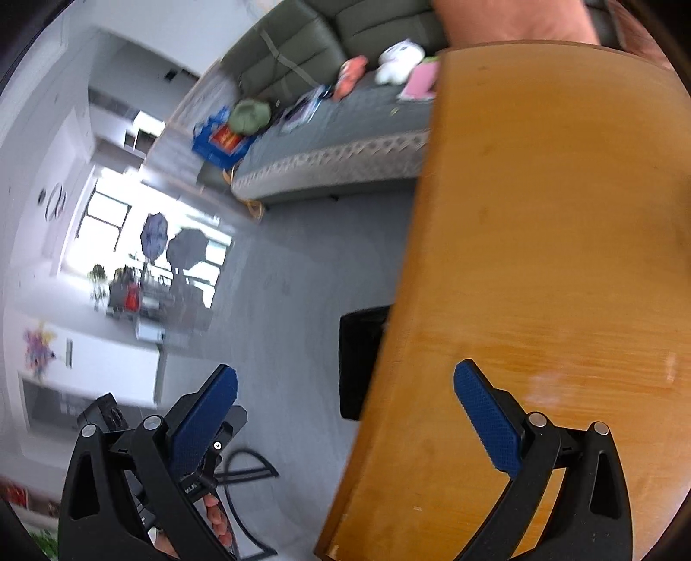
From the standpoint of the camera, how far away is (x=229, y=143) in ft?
4.263

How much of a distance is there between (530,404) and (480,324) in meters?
0.079

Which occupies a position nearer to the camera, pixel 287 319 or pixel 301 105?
pixel 301 105

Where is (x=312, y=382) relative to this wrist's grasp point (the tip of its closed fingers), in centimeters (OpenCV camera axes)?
(-15.6, 39.5, 104.3)

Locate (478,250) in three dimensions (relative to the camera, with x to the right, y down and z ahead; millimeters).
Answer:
(115, -34, 207)

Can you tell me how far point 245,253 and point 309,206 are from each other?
0.671m

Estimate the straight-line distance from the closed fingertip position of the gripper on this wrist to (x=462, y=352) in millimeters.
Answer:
114

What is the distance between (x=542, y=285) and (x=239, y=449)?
5.841 ft

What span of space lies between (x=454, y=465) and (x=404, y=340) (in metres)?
0.121

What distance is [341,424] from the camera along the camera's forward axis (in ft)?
3.332

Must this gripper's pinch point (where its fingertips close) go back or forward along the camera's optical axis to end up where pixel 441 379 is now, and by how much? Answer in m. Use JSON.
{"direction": "forward", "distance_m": 0.069}

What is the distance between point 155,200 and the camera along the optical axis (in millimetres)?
3263

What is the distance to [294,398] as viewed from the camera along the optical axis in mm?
1211

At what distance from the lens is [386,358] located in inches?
9.20

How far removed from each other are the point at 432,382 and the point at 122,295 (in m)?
3.959

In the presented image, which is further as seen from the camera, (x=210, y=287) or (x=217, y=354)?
(x=210, y=287)

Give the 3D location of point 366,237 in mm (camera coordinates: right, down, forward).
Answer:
(92, -243, 1209)

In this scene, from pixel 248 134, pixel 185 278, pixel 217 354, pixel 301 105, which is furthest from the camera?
pixel 185 278

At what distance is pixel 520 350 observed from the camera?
16.6cm

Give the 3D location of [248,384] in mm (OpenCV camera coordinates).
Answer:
(-595, 575, 1460)

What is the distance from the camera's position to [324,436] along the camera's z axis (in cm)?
104.6

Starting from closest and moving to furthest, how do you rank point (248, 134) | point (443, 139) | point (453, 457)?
point (453, 457)
point (443, 139)
point (248, 134)

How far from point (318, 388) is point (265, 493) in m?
0.818

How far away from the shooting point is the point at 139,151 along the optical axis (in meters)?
2.651

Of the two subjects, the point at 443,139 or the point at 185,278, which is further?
the point at 185,278

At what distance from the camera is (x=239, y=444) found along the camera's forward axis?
1386 mm

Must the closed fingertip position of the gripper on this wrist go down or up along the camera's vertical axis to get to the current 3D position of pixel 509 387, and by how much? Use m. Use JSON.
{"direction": "down", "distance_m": 0.037}
